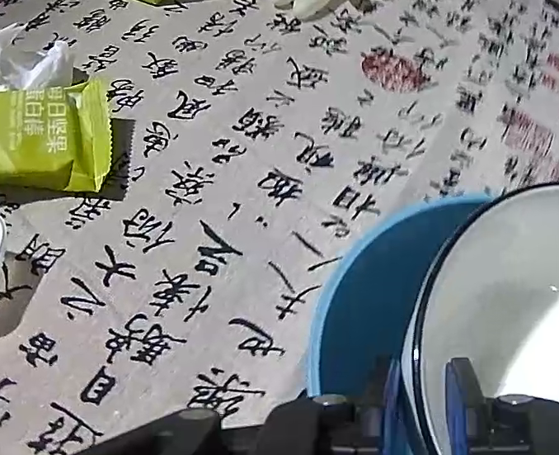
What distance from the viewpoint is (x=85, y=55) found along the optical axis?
0.35 m

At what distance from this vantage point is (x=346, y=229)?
29.9 cm

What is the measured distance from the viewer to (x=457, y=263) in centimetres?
16.5

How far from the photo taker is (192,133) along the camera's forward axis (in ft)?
1.07

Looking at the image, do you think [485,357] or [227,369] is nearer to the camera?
[485,357]

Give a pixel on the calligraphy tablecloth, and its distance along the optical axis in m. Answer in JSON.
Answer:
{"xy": [231, 131], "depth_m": 0.329}

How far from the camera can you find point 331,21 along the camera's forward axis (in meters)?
0.41

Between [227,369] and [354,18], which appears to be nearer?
[227,369]

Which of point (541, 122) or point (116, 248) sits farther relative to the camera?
point (541, 122)

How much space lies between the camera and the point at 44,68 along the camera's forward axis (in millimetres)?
312

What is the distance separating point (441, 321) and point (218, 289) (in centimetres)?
12.6

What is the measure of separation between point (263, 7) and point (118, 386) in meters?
0.28

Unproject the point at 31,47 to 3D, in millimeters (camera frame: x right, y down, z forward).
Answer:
(-160, -109, 354)

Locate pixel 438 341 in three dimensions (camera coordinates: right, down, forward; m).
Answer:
(0.043, 0.032, 0.165)

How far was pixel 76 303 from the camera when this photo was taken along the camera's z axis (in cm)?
25.6

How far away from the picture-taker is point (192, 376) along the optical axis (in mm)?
242

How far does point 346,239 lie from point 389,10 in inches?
8.62

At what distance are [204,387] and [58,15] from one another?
27.2 cm
